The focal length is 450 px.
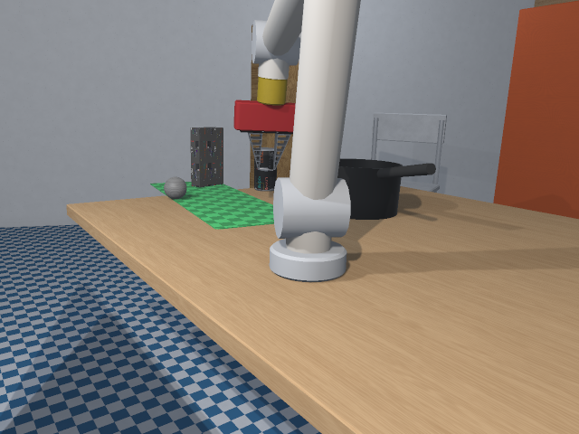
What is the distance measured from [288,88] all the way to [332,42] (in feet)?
7.684

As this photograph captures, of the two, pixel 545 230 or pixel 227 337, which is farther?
pixel 545 230

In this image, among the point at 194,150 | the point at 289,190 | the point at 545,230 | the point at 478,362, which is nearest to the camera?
the point at 478,362

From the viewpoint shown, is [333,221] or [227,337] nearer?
[227,337]

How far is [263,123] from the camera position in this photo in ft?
3.354

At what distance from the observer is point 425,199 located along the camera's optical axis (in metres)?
1.279

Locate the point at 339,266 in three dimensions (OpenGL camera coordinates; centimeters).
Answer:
(7.1, -6.9, -63.9)

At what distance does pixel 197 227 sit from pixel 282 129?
1.015ft

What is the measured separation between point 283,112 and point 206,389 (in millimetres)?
886

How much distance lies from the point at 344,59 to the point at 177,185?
0.686 meters

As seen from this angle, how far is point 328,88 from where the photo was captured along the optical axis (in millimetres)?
550

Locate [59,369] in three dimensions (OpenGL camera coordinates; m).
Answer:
(-0.748, -0.495, -1.477)

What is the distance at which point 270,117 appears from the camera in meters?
1.020

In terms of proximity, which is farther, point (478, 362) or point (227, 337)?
point (227, 337)

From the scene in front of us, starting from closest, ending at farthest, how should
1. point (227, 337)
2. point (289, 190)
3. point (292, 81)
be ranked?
point (227, 337)
point (289, 190)
point (292, 81)

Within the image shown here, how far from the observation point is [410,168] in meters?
0.872

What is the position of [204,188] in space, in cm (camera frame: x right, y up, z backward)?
(-24.9, 8.3, -132.4)

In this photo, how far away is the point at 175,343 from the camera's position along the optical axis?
1.665 metres

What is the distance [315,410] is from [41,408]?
1.225 m

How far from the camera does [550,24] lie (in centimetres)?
233.3

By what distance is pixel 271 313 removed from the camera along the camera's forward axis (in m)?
0.528

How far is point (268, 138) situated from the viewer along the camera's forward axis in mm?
2778

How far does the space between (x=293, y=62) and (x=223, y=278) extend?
0.549 m
